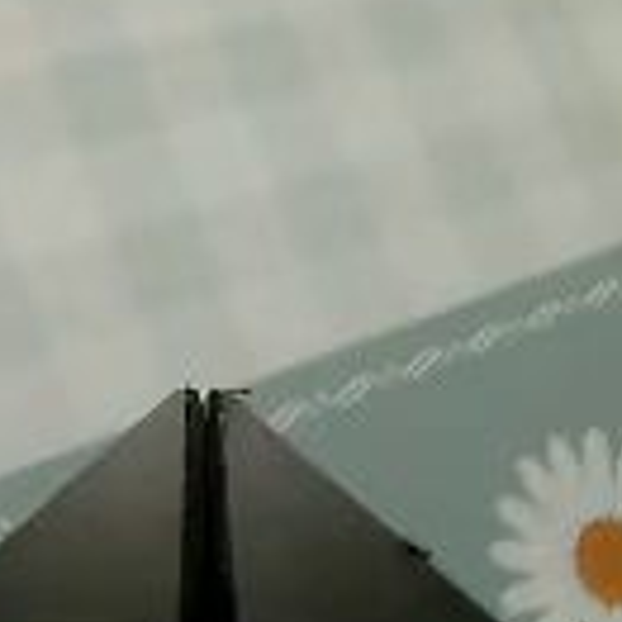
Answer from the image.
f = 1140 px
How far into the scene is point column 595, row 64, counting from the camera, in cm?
59.7 cm.
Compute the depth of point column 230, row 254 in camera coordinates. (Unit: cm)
48.3 cm.
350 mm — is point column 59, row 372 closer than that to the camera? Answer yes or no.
No.
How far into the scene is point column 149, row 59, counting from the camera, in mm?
489 mm.
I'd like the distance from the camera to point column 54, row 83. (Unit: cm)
46.8 cm.
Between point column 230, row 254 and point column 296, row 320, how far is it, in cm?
4.0 cm.
